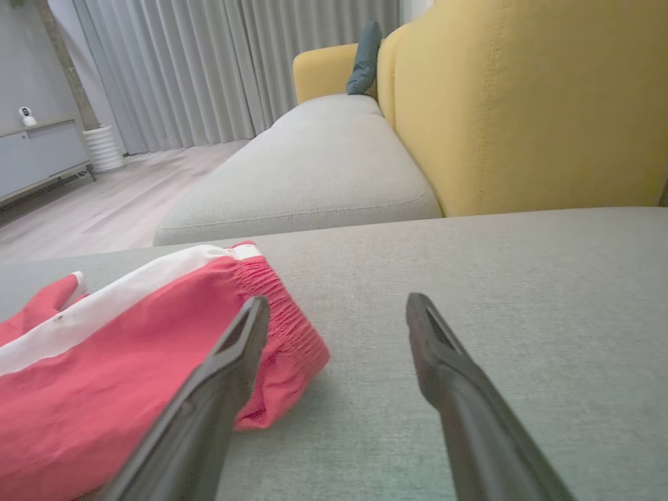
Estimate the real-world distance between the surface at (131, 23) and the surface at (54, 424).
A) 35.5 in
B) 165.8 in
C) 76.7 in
B) 165.8 in
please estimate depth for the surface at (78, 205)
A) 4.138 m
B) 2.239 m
B) 2.239 m
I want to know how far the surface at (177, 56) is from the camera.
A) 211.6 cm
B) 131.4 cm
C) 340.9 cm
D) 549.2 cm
C) 340.9 cm
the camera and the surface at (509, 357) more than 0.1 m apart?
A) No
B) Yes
B) Yes
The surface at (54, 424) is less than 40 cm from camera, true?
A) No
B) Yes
B) Yes
